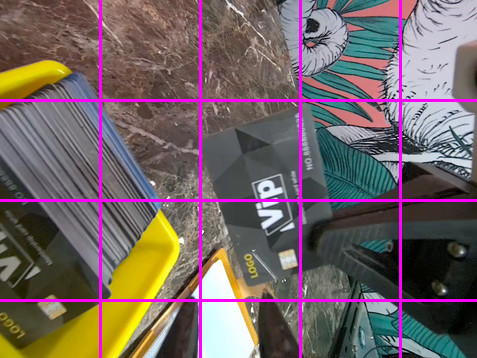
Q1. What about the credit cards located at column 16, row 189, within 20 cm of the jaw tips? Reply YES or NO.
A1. YES

